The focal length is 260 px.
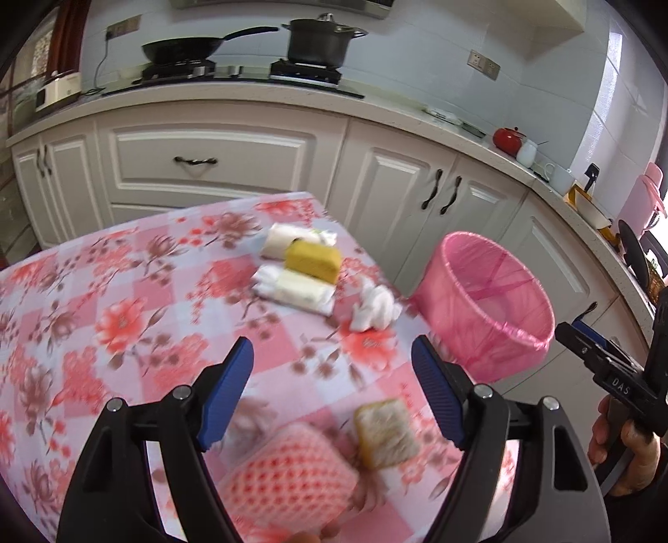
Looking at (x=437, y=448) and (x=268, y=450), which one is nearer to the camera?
(x=268, y=450)

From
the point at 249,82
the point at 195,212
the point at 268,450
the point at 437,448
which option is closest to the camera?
the point at 268,450

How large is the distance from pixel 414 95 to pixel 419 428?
1196 mm

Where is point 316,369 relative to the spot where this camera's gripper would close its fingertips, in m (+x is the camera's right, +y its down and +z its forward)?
(-0.016, 0.062, 0.119)

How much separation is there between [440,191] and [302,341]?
22.90 inches

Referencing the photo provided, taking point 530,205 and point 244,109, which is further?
point 530,205

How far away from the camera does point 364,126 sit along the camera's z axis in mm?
521

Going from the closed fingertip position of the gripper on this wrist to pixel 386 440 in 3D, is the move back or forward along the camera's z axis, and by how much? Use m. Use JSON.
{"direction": "forward", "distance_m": 0.054}

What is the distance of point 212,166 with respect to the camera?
573 mm

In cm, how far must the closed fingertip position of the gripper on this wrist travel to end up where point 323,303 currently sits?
15.6

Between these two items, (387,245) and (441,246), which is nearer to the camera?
(441,246)

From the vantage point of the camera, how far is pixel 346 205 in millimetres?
680

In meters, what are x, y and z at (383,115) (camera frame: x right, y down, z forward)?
(0.111, -0.347, 0.476)

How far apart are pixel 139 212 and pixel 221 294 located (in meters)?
0.642

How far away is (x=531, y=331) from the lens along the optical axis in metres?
0.336

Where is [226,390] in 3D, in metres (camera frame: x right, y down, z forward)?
(-0.039, 0.043, 0.083)

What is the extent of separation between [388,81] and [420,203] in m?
0.653

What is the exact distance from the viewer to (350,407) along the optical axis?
22.8cm

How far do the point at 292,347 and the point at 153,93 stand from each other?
64.3 centimetres

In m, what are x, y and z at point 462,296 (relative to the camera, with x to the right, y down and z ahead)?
(0.153, 0.025, 0.276)

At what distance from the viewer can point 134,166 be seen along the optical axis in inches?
20.96

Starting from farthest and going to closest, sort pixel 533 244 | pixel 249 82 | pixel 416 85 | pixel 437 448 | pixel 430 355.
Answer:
pixel 416 85 > pixel 533 244 > pixel 249 82 > pixel 437 448 > pixel 430 355

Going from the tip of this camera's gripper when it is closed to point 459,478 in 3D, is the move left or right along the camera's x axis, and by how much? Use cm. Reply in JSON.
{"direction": "right", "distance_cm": 3.1}

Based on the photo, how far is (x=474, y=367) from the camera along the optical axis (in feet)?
0.950

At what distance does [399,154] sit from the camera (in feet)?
1.881

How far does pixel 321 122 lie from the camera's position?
0.511 m

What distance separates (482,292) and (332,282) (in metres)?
0.336
